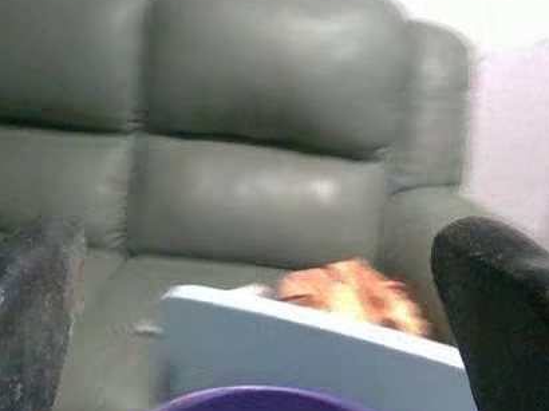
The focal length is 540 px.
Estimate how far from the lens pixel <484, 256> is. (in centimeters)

It's 8.7cm away.

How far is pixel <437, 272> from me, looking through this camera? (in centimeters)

Around 10.2cm.

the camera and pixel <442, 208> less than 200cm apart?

yes

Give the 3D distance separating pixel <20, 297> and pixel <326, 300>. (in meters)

Best guess: 0.834m.

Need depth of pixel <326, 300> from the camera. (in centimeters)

About 88.3cm from the camera.

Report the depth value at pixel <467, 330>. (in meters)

Its depth is about 0.092m.

